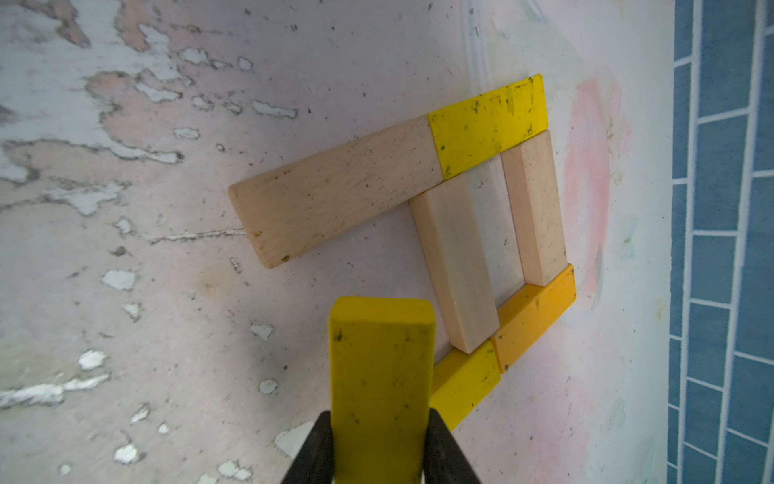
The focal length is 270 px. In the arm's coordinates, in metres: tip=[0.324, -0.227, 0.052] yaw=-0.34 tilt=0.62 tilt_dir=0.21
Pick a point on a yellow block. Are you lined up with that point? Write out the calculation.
Yellow block: pixel (380, 331)
Where the gripper would land if it went straight down: (378, 413)
Error right in the image ~ -0.009 m
Error up in the image ~ 0.036 m
Image right, in the arm's axes = (cos(yaw), sin(yaw)) = (cos(-0.34), sin(-0.34)) = (0.943, -0.333)
Image up, in the arm's axes = (-sin(yaw), cos(yaw)) = (0.333, 0.943)
Move = error right * image right + error up * image up = -0.009 * (0.943, -0.333) + 0.036 * (0.333, 0.943) = (0.004, 0.037) m
Goal = tip + move = (0.324, -0.227) + (0.004, 0.037) = (0.328, -0.190) m
Length of the move = sqrt(0.004**2 + 0.037**2) = 0.037 m
Lined up (within 0.02 m)? 0.037 >= 0.02, so no
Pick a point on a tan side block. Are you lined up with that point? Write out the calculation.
Tan side block: pixel (304, 202)
Where the gripper would land if it went straight down: (378, 413)
Error right in the image ~ -0.015 m
Error up in the image ~ 0.068 m
Image right, in the arm's axes = (cos(yaw), sin(yaw)) = (cos(-0.34), sin(-0.34)) = (0.943, -0.333)
Image up, in the arm's axes = (-sin(yaw), cos(yaw)) = (0.333, 0.943)
Move = error right * image right + error up * image up = -0.015 * (0.943, -0.333) + 0.068 * (0.333, 0.943) = (0.008, 0.069) m
Goal = tip + move = (0.324, -0.227) + (0.008, 0.069) = (0.332, -0.158) m
Length of the move = sqrt(0.008**2 + 0.069**2) = 0.069 m
Lined up (within 0.02 m)? 0.069 >= 0.02, so no
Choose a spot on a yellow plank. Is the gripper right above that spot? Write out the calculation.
Yellow plank: pixel (466, 375)
Where the gripper would land if it went straight down: (378, 413)
Error right in the image ~ 0.072 m
Error up in the image ~ -0.021 m (measured in the arm's xy plane; from this camera angle, the point appears above the landing spot)
Image right, in the arm's axes = (cos(yaw), sin(yaw)) = (cos(-0.34), sin(-0.34)) = (0.943, -0.333)
Image up, in the arm's axes = (-sin(yaw), cos(yaw)) = (0.333, 0.943)
Move = error right * image right + error up * image up = 0.072 * (0.943, -0.333) + (-0.021) * (0.333, 0.943) = (0.061, -0.044) m
Goal = tip + move = (0.324, -0.227) + (0.061, -0.044) = (0.385, -0.271) m
Length of the move = sqrt(0.061**2 + (-0.044)**2) = 0.075 m
Lined up (within 0.02 m)? 0.075 >= 0.02, so no
